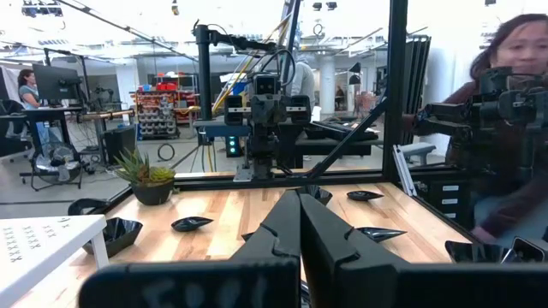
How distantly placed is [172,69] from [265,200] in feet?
13.428

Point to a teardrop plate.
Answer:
(193, 223)

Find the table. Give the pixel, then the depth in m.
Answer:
(385,210), 0.498 m

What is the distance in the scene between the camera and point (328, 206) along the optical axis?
523 millimetres

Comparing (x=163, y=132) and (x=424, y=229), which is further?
(x=163, y=132)

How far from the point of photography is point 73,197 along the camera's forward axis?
8.613 feet

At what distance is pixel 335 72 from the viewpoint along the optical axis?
3.482 m

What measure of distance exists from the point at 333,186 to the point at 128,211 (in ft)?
1.429

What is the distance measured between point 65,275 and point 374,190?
551mm

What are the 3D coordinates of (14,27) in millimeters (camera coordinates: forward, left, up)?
(3650, 3465, 1708)

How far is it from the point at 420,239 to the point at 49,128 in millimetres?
3812

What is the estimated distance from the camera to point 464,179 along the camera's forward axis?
806mm

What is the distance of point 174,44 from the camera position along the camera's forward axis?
3.847m

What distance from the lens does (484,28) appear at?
10.393ft

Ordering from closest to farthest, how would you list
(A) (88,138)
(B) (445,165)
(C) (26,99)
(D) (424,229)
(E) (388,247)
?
(E) (388,247)
(D) (424,229)
(B) (445,165)
(C) (26,99)
(A) (88,138)

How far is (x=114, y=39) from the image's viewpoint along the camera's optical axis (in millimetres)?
3842

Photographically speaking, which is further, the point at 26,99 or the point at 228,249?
the point at 26,99

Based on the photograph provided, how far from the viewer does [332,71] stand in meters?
3.442

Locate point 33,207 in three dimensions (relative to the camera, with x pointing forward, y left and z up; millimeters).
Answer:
(2459, 2176, -457)
